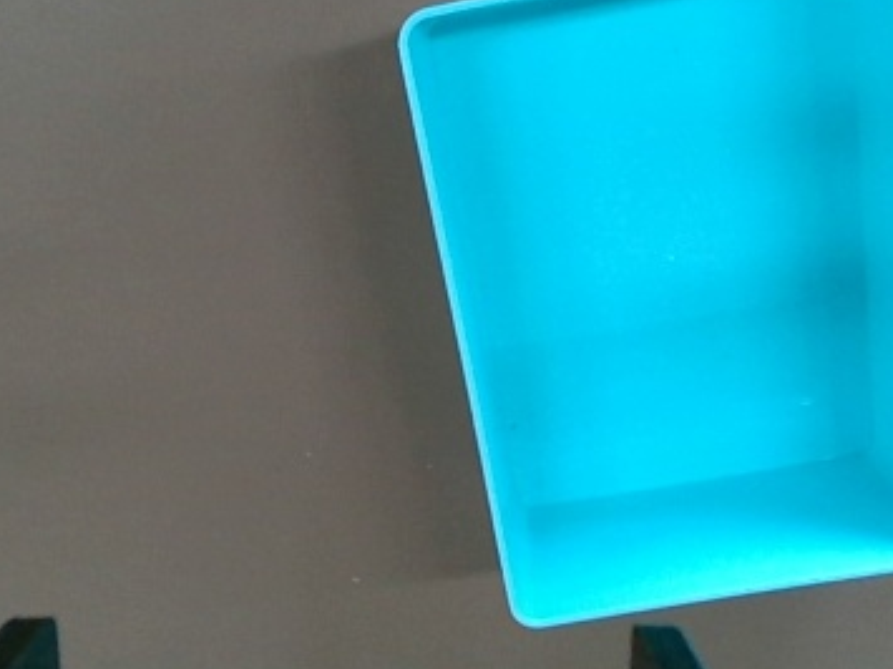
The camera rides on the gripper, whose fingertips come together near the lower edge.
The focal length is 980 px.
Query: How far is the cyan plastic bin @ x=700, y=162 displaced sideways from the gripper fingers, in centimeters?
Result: Right: 17 centimeters.
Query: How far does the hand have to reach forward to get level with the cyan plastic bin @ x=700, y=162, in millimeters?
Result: About 378 millimeters.
